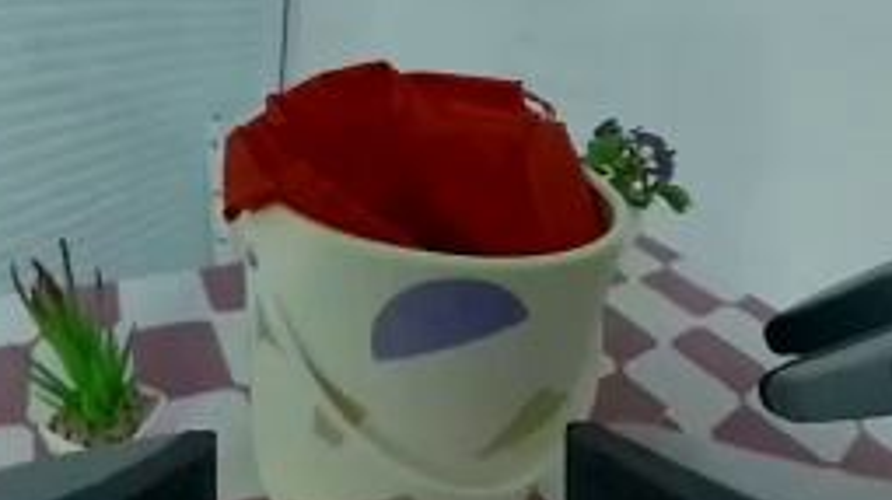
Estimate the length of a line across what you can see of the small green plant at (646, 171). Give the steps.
True size ≈ 13.2 cm
Edges: (595, 128), (686, 205)
Size in the image = √((686 − 595)² + (205 − 128)²) = 119 px
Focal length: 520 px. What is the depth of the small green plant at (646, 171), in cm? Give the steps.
Distance from the camera = focal length × true size / size in the image = 520 × 13.2 / 119 = 57.7 cm
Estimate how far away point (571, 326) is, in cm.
19.6
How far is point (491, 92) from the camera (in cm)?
31.2
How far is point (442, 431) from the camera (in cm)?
19.4
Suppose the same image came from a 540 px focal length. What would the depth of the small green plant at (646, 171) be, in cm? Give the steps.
Distance from the camera = focal length × true size / size in the image = 540 × 13.2 / 119 = 59.9 cm
